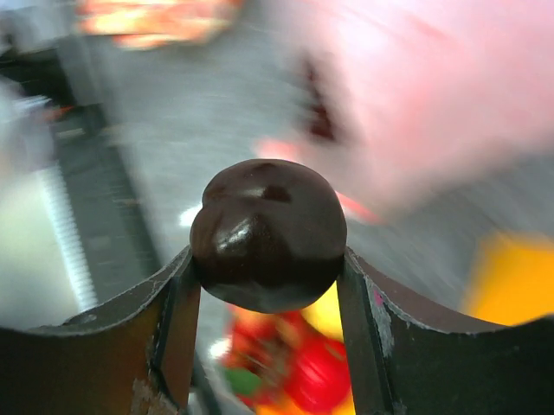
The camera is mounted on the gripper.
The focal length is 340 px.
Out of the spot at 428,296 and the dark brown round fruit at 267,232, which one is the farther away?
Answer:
The spot at 428,296, it's more distant.
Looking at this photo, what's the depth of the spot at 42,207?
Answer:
Somewhere near 571 mm.
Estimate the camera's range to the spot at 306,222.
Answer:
Approximately 121 mm.
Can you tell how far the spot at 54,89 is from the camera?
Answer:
Roughly 539 mm from the viewpoint.
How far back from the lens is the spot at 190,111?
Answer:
517 mm.
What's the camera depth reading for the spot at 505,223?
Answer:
About 395 mm from the camera.
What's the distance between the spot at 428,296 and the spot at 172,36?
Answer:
Straight line: 511 mm.
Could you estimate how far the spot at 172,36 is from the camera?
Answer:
That's 508 mm.
